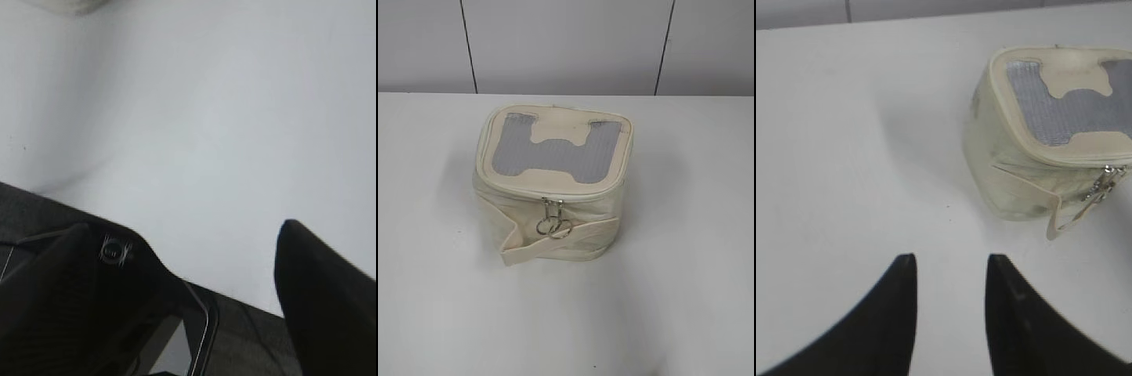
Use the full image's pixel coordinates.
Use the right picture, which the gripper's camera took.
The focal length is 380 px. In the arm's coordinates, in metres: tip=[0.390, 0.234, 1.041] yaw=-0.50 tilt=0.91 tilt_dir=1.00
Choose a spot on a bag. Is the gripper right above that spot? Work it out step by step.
Bag: at (1006, 173)
Where the gripper would land: (917, 370)
Error right in the image: about 0.083 m
Error up in the image: about 0.180 m
Image right, in the arm's axes = (cos(yaw), sin(yaw)) = (cos(-0.50), sin(-0.50)) = (0.878, -0.479)
Image up, in the arm's axes = (-sin(yaw), cos(yaw)) = (0.479, 0.878)
Move = error right * image right + error up * image up = 0.083 * (0.878, -0.479) + 0.180 * (0.479, 0.878) = (0.159, 0.118) m
Target = tip + move = (0.390, 0.234) + (0.159, 0.118) = (0.549, 0.352) m
Distance to move = sqrt(0.159^2 + 0.118^2) = 0.198 m
Lined up (within 0.02 m)? 0.198 >= 0.02, so no
